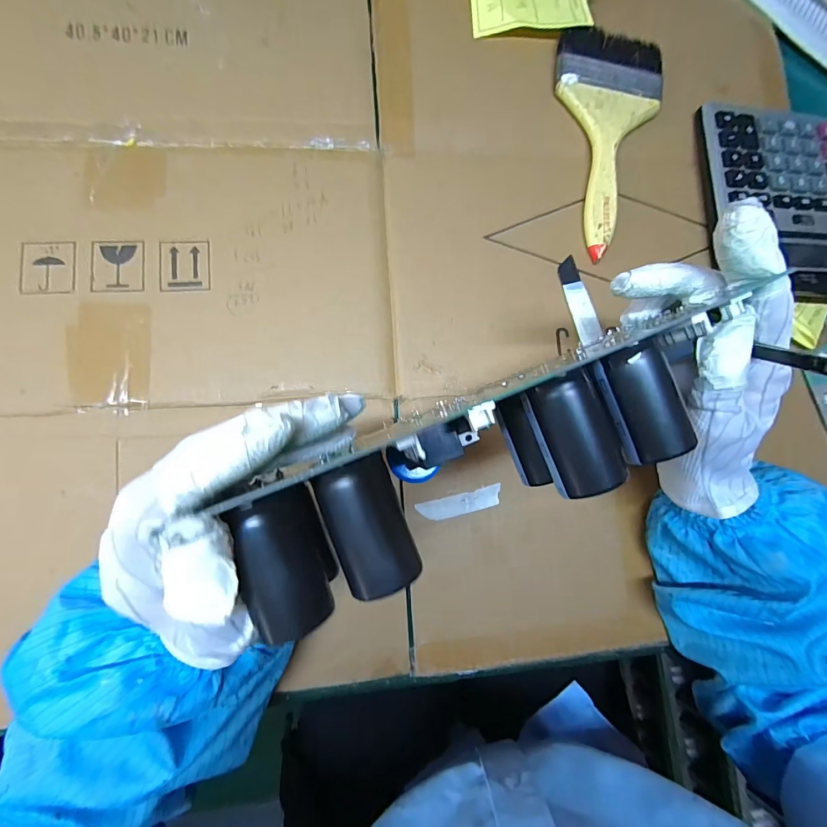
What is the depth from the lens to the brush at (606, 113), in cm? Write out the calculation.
Edge pixels: (596, 26), (596, 263)
Actual size across the line of sight ≈ 20.5 cm
Size in the image = 263 - 26 = 237 px
Focal length ≈ 410 px
Distance = focal length * actual size / size in the image = 410 * 20.5 / 237 = 35.5 cm
